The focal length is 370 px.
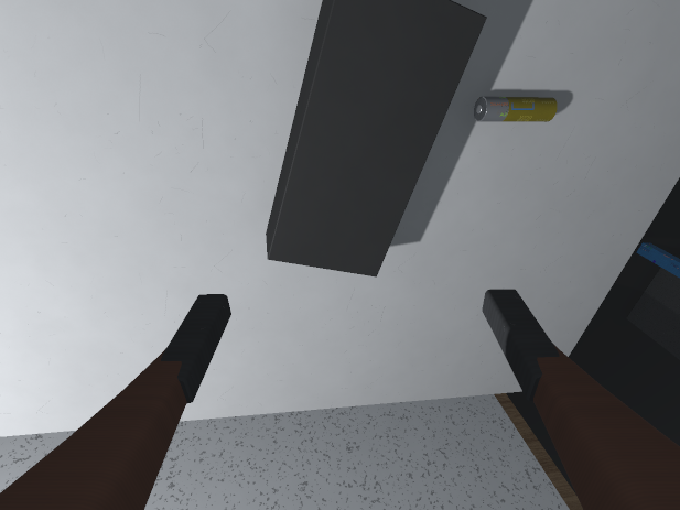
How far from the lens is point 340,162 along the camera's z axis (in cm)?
28.4

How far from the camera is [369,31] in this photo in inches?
9.55

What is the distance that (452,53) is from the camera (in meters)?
0.260

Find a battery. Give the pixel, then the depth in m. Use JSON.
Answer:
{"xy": [515, 109], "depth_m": 0.322}

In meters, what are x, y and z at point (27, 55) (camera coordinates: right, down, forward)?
(-0.215, -0.137, 0.254)

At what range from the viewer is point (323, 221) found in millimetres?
308

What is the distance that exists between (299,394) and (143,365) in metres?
0.194

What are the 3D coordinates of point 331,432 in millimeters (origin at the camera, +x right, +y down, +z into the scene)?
(-16, 307, 635)

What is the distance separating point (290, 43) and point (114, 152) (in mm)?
164

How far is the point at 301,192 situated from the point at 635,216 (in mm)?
417

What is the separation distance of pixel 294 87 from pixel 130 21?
0.119 metres

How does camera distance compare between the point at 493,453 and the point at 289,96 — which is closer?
the point at 289,96

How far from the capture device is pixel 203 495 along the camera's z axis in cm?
52.3

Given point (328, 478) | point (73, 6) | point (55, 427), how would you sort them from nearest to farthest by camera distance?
point (73, 6) → point (55, 427) → point (328, 478)

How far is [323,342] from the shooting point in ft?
1.474

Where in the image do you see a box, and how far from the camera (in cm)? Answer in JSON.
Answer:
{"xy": [366, 125], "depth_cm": 27.4}

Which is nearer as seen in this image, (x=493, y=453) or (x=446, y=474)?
(x=446, y=474)

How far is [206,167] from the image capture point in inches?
12.43

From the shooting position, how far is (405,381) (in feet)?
1.709
